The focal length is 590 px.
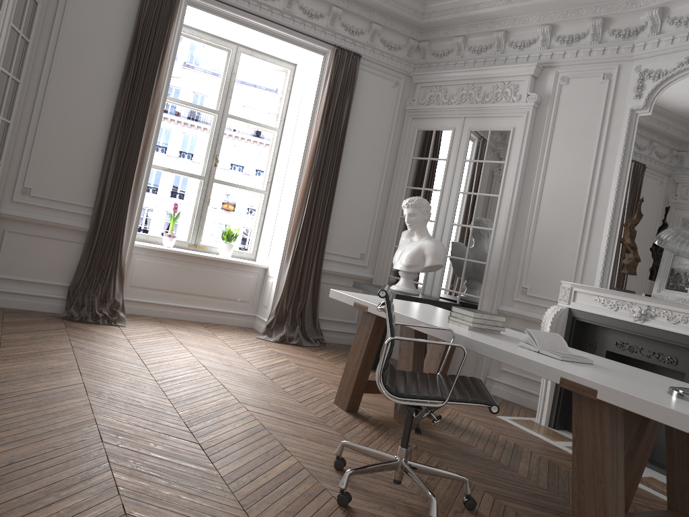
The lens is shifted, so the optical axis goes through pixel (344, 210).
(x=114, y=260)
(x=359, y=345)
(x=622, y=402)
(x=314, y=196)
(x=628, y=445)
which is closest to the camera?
(x=622, y=402)

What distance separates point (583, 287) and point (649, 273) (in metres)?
0.51

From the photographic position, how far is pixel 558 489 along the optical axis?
10.7ft

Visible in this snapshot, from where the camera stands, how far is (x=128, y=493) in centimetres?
224

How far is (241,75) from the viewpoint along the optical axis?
953 centimetres

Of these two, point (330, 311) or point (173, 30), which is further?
point (330, 311)

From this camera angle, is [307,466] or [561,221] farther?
[561,221]

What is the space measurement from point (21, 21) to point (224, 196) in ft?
16.8

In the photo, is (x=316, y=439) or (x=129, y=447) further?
(x=316, y=439)

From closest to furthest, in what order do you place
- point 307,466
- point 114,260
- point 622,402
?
point 622,402
point 307,466
point 114,260

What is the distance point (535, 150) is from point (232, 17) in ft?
10.5

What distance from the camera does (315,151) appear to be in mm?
6220

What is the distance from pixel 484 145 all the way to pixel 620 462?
4.03m

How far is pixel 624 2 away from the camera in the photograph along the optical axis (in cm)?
517

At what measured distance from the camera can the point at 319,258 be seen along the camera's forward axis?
6290 mm

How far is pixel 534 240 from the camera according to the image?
549cm

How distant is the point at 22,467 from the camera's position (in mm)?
2277

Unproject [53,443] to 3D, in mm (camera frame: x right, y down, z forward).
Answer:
(-1243, 998, 2539)

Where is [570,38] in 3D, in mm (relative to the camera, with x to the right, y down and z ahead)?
(2103, -1597, 5540)

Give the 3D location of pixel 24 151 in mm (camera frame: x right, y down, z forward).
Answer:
(-2701, -493, 5021)

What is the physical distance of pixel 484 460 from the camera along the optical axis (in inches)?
138

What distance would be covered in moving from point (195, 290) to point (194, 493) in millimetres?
3924

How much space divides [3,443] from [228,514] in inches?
39.6
